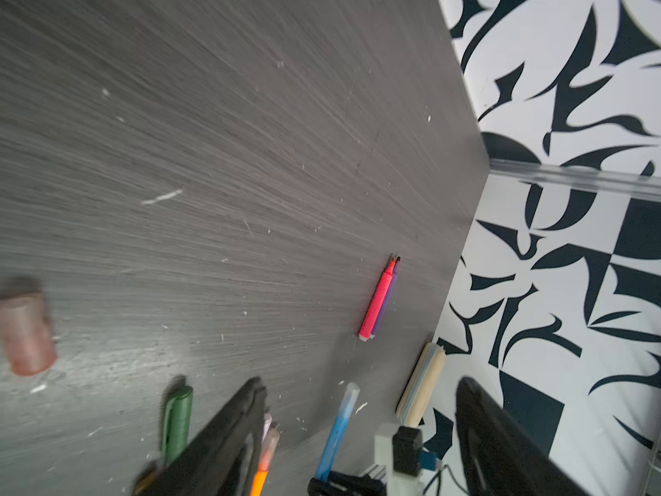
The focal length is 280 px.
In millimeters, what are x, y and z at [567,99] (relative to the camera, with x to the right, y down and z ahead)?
(418, -244, 439)

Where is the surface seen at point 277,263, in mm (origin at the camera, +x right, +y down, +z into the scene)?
(-48, 13, 268)

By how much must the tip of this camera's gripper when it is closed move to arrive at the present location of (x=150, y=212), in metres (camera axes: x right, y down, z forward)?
(-0.120, -0.068, 0.089)

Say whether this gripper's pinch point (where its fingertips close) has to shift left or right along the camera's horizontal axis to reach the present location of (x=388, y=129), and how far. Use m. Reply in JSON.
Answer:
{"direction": "right", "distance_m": 0.064}

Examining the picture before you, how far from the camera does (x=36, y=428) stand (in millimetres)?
179

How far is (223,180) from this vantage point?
21.0 centimetres

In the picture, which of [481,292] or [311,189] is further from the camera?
[481,292]

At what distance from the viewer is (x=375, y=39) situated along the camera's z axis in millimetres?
277

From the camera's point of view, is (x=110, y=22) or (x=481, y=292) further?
(x=481, y=292)

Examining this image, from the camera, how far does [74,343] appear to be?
179 mm

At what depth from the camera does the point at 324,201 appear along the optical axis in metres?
0.291

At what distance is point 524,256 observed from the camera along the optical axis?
662 mm

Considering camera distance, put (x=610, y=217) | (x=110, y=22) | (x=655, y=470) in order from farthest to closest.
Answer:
(x=610, y=217) → (x=655, y=470) → (x=110, y=22)

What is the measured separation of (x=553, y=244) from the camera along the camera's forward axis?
24.70 inches

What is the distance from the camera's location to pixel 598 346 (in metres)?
0.548

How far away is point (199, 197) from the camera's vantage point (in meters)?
0.202

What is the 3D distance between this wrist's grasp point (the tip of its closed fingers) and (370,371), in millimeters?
417

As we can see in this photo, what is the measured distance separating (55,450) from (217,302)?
113mm

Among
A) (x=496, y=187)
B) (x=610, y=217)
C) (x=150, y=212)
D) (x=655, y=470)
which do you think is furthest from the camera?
(x=496, y=187)

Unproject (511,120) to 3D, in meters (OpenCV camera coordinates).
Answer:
(0.389, -0.255, 0.548)

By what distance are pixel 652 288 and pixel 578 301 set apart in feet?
0.421

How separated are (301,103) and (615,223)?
74.8 centimetres

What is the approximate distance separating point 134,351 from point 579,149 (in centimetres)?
79.5

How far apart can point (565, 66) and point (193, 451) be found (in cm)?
59.3

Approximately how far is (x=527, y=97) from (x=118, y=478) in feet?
2.330

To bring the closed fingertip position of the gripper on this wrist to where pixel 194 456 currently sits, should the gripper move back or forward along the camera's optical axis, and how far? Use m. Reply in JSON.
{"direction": "back", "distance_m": 0.029}

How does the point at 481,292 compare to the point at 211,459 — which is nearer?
the point at 211,459
